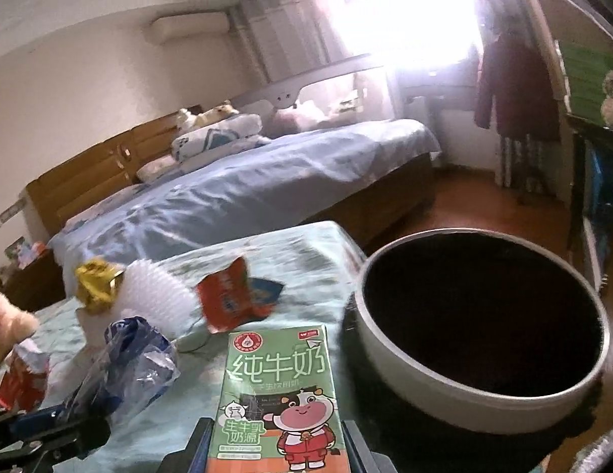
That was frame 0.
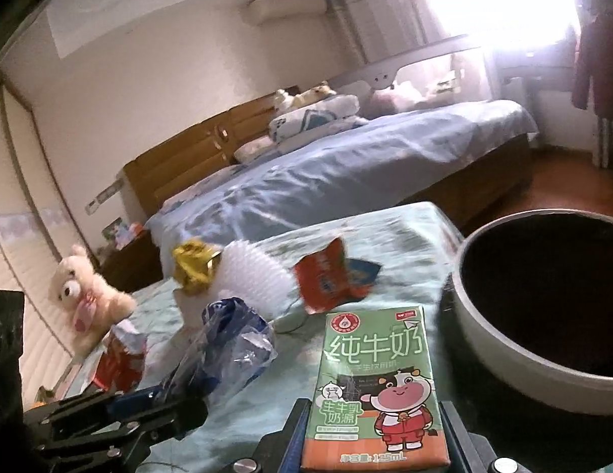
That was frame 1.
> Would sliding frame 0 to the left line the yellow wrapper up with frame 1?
no
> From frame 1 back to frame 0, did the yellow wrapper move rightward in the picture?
no
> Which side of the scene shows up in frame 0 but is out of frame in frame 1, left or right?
right
